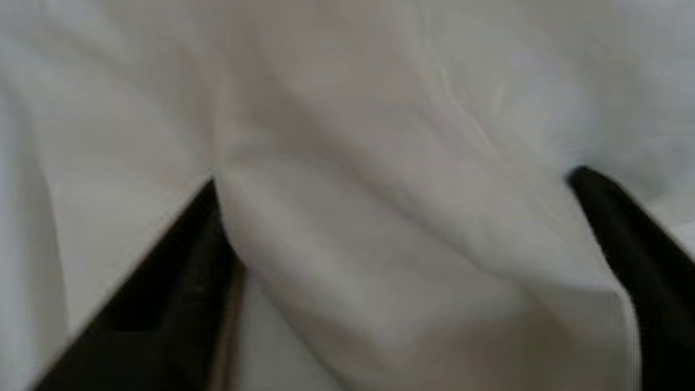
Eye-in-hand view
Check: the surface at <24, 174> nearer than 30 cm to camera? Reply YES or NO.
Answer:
YES
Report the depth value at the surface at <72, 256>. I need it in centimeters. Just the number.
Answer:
16.9
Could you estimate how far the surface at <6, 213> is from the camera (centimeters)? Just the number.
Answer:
17.4
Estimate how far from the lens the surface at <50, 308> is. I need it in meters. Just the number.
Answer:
0.169
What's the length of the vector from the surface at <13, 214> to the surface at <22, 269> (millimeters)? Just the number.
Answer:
20
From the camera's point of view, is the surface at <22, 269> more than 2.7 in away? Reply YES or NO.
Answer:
YES
